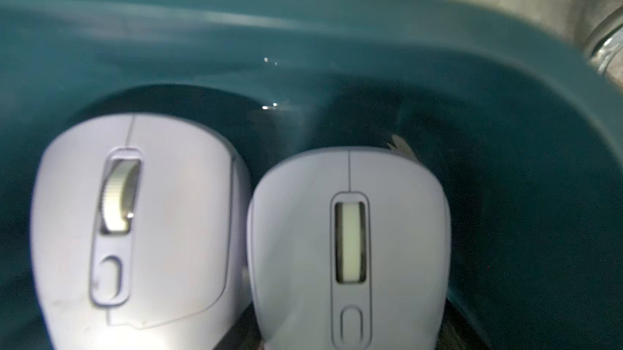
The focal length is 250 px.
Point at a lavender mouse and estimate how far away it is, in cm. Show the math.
Pixel: (350, 250)
Endpoints: (249, 266), (449, 266)
Size in the image = 449 - 249 = 200 px
True size: about 5.6 cm
Distance from the camera = focal length * true size / size in the image = 250 * 5.6 / 200 = 7.0 cm
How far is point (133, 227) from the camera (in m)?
0.064
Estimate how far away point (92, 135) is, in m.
0.065
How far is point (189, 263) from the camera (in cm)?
6.7
